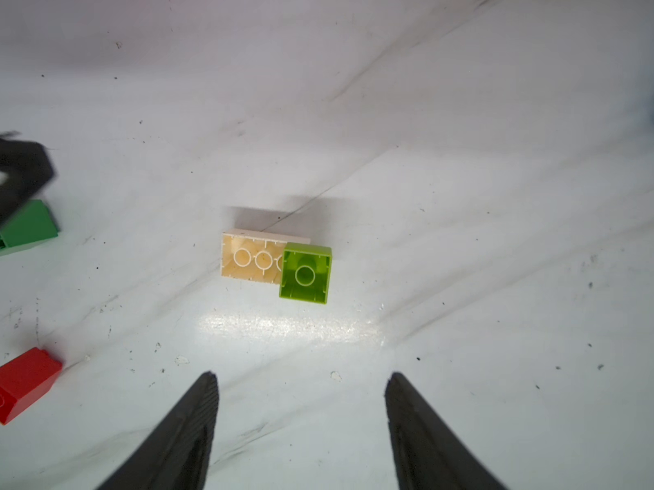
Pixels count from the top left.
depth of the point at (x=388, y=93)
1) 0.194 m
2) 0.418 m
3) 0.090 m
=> 1
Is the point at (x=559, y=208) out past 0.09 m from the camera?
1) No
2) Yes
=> 2
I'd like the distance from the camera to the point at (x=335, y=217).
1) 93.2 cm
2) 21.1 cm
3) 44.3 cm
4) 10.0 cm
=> 2
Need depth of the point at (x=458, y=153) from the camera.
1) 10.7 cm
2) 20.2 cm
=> 2
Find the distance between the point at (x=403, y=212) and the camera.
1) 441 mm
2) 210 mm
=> 2
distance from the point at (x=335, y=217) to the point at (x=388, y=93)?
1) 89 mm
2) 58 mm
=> 1
